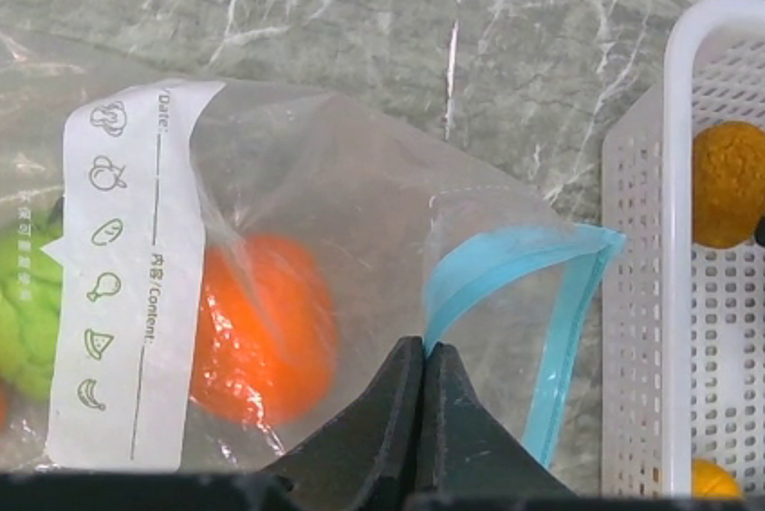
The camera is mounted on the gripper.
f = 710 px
> Is the basket at 760,74 less than 70 centimetres away from the gripper tips or not?
a: Yes
b: No
a
> Is the green apple at 11,282 less than 32 centimetres away from the gripper tips or not?
a: Yes
b: No
a
